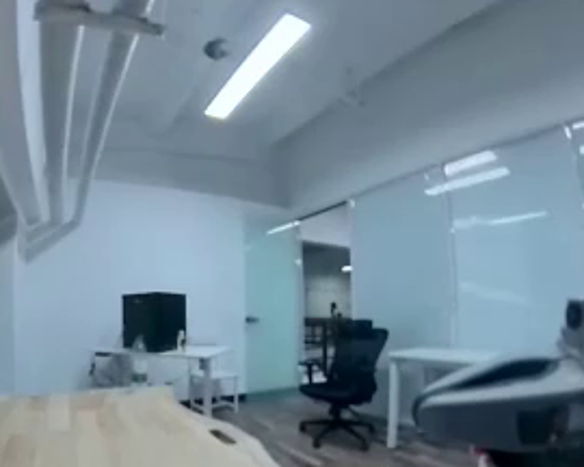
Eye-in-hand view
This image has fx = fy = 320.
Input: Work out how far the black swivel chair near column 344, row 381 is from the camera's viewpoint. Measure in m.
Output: From the lens, the black swivel chair near column 344, row 381 is about 2.771 metres away.
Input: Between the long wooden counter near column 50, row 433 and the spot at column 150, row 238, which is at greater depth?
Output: In terms of distance to the camera, between the long wooden counter near column 50, row 433 and the spot at column 150, row 238 the larger belongs to the spot at column 150, row 238.
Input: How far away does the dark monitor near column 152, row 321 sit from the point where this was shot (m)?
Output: Along the camera's viewing axis, the dark monitor near column 152, row 321 is 2.338 metres out.
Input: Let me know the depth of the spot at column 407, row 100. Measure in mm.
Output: The depth of the spot at column 407, row 100 is 3592 millimetres.
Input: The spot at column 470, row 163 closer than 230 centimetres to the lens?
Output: No.
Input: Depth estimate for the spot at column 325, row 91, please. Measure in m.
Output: The spot at column 325, row 91 has a depth from the camera of 3.958 metres.
